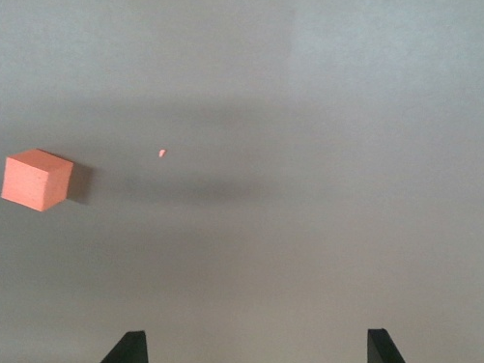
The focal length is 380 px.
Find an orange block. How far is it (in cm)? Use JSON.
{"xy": [36, 179], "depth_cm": 50.5}
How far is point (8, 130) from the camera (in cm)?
54.6
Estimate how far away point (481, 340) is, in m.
0.611
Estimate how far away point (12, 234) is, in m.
0.603
